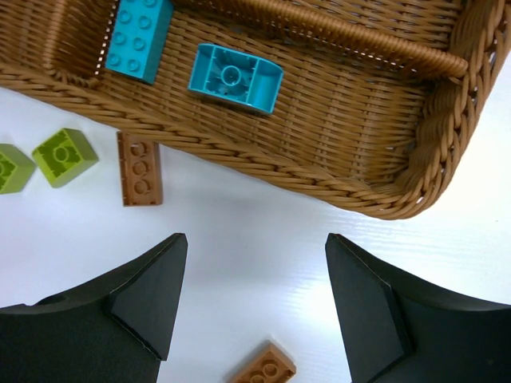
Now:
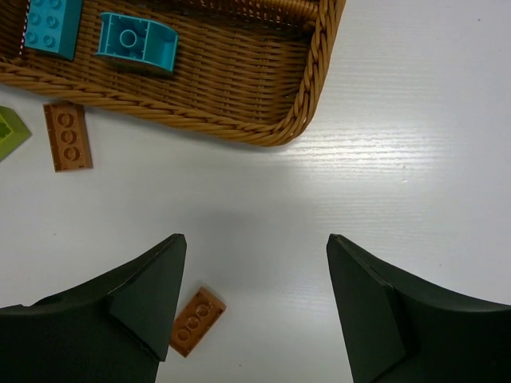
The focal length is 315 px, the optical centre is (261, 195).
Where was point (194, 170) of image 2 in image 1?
[276, 218]
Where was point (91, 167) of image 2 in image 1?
[160, 203]
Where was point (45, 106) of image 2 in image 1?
[119, 134]
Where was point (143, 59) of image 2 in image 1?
[246, 101]
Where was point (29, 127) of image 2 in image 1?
[97, 151]
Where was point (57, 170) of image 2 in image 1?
[125, 204]
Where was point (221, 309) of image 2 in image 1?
[291, 371]
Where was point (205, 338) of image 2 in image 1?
out of view
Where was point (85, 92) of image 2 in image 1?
[178, 135]
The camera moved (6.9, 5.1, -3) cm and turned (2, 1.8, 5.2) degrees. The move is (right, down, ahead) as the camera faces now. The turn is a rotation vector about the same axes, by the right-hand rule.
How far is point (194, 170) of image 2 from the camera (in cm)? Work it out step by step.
Match in image 1: (276, 218)
Lens distortion: small
Corrected for the turn = (276, 218) rotated by (-2, -1.8, -5.2) degrees = (269, 228)
Disparity in x = 269 - 194 = 75 px
Pixels from centre = 269 - 261 = 8 px
Depth = (focal length * move right - pixels from centre * move ahead) / disparity = (315 * 6.9 - 8 * (-3)) / 75 = (2173.5 - (-24)) / 75 = 2197.5 / 75 = 29.3 cm
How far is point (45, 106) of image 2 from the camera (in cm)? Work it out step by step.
Match in image 1: (119, 134)
Lens distortion: small
Corrected for the turn = (119, 134) rotated by (-2, -1.8, -5.2) degrees = (103, 158)
Disparity in x = 103 - 45 = 58 px
Pixels from centre = 103 - 261 = -158 px
Depth = (focal length * move right - pixels from centre * move ahead) / disparity = (315 * 6.9 - (-158) * (-3)) / 58 = (2173.5 - 474) / 58 = 1699.5 / 58 = 29.3 cm
